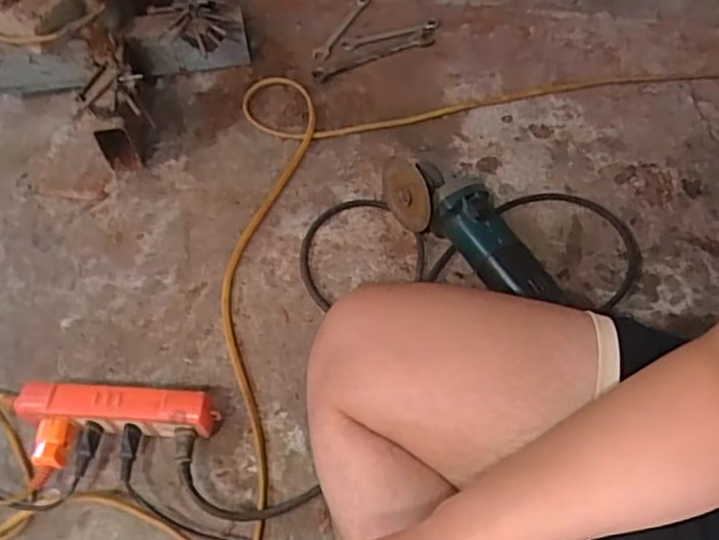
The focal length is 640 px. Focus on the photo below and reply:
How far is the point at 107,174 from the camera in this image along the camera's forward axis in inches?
32.24

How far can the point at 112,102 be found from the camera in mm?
746

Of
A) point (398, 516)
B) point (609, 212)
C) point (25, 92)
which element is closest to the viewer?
point (398, 516)

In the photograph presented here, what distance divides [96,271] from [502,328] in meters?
0.503

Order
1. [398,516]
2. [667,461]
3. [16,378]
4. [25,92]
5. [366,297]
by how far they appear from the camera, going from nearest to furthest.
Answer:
[667,461] < [398,516] < [366,297] < [16,378] < [25,92]

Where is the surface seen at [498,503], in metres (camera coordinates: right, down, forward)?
(0.088, 0.146, 0.403)

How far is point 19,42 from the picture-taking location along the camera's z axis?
2.542ft

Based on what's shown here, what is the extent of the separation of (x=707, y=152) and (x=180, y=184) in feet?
2.268

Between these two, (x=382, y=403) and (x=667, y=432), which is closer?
(x=667, y=432)

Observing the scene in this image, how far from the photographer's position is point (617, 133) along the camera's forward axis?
842 mm

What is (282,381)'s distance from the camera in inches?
28.06

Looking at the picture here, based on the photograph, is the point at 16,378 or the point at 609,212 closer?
the point at 16,378

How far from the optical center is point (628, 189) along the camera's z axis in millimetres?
801

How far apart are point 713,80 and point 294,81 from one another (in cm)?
58.8

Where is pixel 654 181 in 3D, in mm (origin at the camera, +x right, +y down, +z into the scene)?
(380, -114, 808)

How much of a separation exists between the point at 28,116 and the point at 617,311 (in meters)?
0.814

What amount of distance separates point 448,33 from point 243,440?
650mm

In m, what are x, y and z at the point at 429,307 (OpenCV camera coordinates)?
(0.060, 0.031, 0.537)

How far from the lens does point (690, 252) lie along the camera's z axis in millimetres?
755

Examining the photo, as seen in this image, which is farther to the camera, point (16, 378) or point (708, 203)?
point (708, 203)

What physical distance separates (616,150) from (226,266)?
0.526 m

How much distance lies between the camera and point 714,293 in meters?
0.730

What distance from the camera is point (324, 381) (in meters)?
0.542
